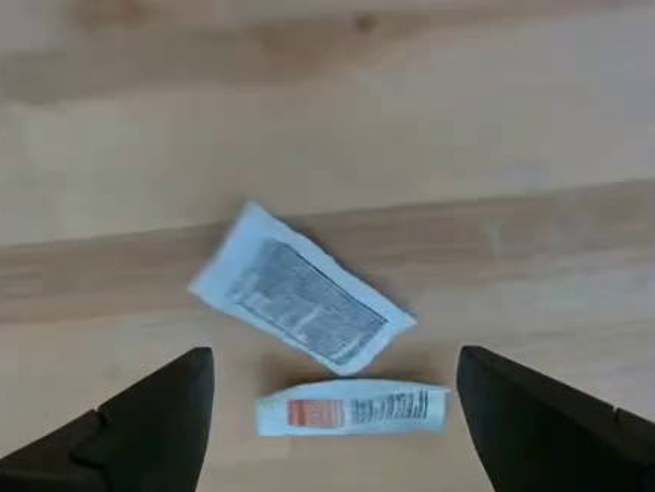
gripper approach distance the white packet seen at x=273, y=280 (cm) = 3
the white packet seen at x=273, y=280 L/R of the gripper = left
